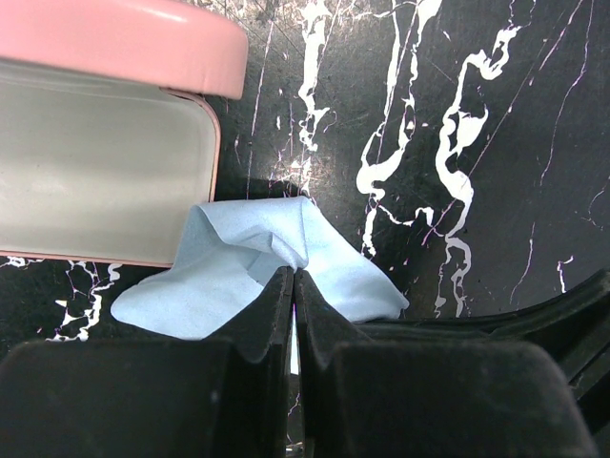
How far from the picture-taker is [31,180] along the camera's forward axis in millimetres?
141

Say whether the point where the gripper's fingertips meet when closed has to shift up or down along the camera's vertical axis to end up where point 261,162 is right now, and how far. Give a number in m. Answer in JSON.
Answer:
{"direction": "up", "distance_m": 0.048}

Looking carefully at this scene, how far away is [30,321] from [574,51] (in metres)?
0.276

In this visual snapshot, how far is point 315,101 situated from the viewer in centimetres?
15.4

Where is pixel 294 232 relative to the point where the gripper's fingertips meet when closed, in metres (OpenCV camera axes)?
(0.000, -0.018, 0.006)

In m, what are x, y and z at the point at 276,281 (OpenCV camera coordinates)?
(-0.007, 0.016, 0.124)

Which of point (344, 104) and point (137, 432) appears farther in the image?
point (344, 104)

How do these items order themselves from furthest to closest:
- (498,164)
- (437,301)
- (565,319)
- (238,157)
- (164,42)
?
(437,301), (498,164), (238,157), (565,319), (164,42)

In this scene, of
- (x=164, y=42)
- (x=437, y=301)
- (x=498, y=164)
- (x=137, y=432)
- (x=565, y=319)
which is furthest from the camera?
(x=437, y=301)

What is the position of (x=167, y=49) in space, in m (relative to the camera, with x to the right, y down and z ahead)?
(-0.022, -0.031, 0.062)

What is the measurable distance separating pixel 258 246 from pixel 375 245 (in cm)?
6.5

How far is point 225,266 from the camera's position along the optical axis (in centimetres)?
17.4

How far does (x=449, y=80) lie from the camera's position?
163 millimetres

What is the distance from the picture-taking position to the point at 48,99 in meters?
0.132

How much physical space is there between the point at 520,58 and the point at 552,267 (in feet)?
0.422

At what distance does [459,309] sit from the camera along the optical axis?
0.732 feet

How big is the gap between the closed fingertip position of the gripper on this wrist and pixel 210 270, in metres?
0.046

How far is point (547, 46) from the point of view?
16.6cm

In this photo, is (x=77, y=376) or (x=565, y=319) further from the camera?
(x=565, y=319)

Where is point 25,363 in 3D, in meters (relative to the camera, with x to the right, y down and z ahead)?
(-0.024, 0.012, 0.033)

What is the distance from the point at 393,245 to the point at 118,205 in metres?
0.130

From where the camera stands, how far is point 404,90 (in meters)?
0.160

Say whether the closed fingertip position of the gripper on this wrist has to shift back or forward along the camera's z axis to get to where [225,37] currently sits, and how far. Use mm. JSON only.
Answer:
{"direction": "back", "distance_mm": 82}

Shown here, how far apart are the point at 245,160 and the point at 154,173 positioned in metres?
0.037

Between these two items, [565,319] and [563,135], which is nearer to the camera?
[565,319]

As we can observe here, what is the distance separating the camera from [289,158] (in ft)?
0.531

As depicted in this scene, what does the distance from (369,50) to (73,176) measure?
0.127m
